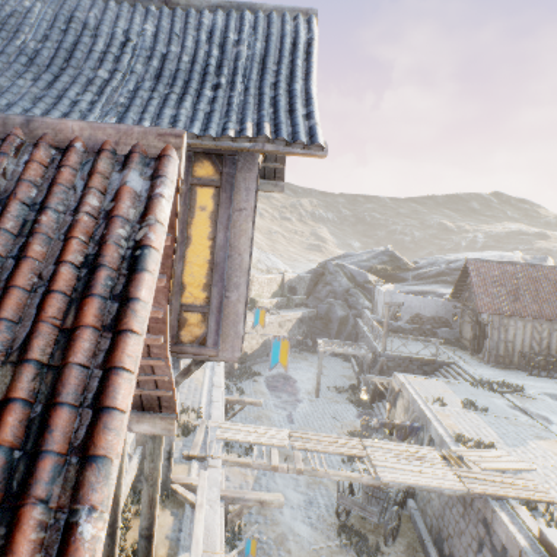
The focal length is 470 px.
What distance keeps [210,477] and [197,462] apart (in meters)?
0.96

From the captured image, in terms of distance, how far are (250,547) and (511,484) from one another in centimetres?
677

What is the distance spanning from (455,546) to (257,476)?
7.42 meters

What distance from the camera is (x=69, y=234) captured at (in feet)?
8.58

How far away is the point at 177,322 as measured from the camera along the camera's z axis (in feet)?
21.6

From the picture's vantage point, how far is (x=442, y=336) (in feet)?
114

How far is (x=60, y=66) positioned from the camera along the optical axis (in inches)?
266

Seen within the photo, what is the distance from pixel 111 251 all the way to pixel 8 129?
134cm

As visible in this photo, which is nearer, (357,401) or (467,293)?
(357,401)

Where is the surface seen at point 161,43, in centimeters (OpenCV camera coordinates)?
(-195, -391, 734)

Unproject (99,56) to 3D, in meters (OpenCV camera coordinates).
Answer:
(-2.86, -3.56, 6.99)

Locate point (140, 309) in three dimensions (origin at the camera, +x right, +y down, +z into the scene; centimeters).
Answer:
(-73, 16, 239)

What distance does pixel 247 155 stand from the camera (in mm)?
6578

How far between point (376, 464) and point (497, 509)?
8.99 ft

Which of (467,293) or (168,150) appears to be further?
(467,293)

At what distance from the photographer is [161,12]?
7928 mm

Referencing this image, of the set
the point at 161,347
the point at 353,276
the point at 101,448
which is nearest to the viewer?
the point at 101,448

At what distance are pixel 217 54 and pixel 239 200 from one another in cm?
274

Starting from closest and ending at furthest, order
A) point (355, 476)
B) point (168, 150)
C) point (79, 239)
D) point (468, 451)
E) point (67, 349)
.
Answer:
1. point (67, 349)
2. point (79, 239)
3. point (168, 150)
4. point (355, 476)
5. point (468, 451)

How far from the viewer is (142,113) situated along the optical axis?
628 centimetres

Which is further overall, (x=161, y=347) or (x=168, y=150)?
(x=161, y=347)

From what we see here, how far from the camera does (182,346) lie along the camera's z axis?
21.6ft

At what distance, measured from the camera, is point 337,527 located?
52.7 feet
